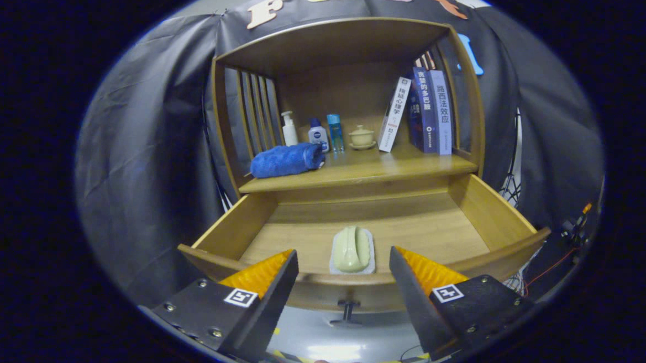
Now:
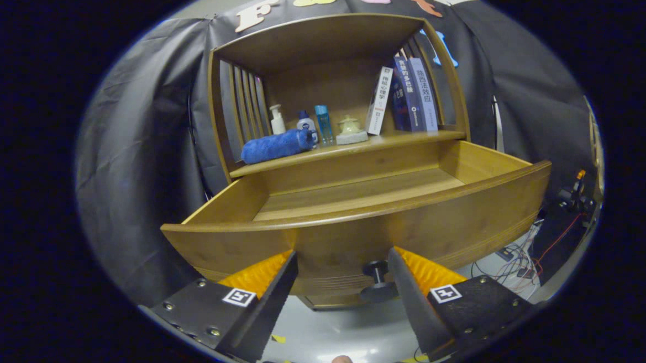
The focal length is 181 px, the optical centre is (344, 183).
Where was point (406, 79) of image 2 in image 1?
[425, 94]
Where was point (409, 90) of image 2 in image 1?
[426, 108]
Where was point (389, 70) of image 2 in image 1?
[407, 82]
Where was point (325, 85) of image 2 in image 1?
[340, 91]
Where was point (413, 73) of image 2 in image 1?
[433, 88]
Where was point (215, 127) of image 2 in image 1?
[222, 144]
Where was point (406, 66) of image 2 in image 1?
[425, 79]
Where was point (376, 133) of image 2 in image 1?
[387, 150]
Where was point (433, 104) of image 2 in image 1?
[450, 124]
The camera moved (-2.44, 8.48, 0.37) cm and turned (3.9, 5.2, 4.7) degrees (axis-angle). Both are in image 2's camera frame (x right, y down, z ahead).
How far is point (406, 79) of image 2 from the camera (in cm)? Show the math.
Same point in image 1: (425, 94)
Lens distortion: too large to triangulate
Estimated depth ≈ 39.9 cm
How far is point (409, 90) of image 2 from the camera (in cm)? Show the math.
Same point in image 1: (426, 108)
Lens distortion: too large to triangulate
Estimated depth ≈ 41.0 cm
